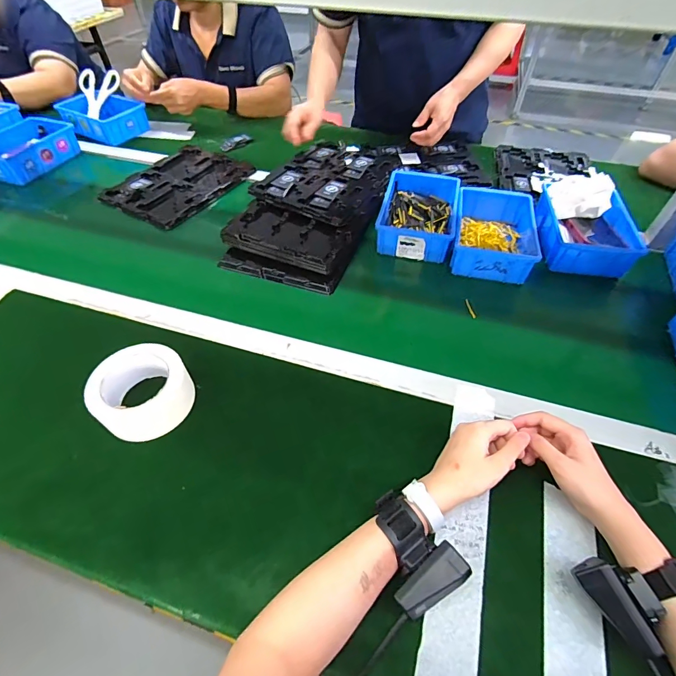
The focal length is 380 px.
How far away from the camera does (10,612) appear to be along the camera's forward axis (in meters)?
0.971

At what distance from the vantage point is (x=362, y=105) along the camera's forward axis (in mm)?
1041

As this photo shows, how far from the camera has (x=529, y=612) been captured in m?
0.363

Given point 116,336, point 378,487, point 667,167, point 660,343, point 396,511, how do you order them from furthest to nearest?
point 667,167
point 660,343
point 116,336
point 378,487
point 396,511

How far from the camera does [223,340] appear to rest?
0.557 m

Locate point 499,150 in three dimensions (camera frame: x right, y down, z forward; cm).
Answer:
(42.5, -49.6, 99.6)

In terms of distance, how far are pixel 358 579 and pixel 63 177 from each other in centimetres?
109.6

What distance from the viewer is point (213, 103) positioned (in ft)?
3.373

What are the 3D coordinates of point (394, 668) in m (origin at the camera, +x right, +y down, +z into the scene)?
(0.050, 0.294, 0.336)

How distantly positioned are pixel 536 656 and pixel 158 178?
1017 millimetres

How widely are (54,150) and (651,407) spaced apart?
132.3 centimetres

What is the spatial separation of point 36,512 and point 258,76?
3.886 ft

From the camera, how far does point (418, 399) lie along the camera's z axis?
1.652 ft

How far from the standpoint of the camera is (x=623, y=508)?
381mm

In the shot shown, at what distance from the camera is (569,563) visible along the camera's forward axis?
0.392 m

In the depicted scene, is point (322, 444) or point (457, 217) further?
point (457, 217)

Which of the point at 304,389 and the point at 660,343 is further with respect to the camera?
the point at 660,343

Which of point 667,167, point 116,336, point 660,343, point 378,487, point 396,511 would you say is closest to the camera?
point 396,511

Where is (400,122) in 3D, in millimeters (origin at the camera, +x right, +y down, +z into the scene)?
(163, -566, 989)

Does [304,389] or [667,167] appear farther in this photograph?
[667,167]

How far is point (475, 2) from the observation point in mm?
755

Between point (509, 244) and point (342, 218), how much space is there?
319 millimetres

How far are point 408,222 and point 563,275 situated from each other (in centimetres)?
30.0
